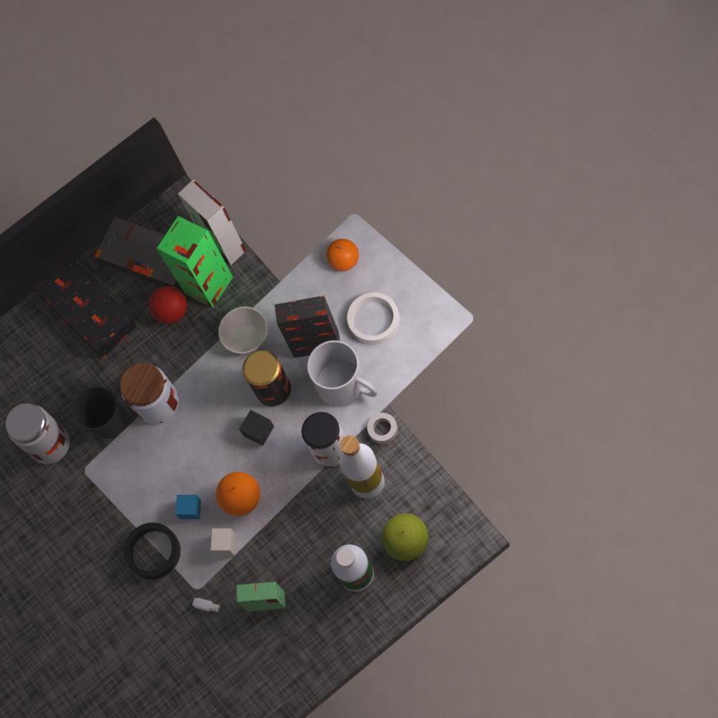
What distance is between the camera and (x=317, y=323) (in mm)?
2557

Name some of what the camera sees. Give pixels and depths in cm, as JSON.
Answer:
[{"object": "box", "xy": [260, 597], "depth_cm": 246.1}, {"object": "bottle", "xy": [352, 568], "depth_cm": 242.8}]

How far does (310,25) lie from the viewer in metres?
4.038

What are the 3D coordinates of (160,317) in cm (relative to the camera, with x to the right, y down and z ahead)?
(-36.4, -7.6, 270.8)

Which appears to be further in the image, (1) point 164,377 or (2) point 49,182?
(2) point 49,182

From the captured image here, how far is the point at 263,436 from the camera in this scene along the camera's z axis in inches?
103.42

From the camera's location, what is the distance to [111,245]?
278.4 centimetres

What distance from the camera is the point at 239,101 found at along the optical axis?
398.5 cm

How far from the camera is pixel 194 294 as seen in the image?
273.1 cm

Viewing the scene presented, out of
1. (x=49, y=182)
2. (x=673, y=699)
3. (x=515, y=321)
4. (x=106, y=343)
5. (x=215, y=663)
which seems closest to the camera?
(x=215, y=663)

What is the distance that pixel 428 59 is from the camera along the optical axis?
3.952m

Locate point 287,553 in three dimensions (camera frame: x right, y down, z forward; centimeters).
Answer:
(-12.4, 33.9, 257.0)

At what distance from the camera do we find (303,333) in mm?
2590

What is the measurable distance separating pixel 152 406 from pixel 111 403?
0.116 metres

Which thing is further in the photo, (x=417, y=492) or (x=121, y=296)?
(x=121, y=296)

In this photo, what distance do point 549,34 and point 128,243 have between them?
1619mm

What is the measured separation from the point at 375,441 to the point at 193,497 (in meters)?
0.334

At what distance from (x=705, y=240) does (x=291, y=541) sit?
62.53 inches
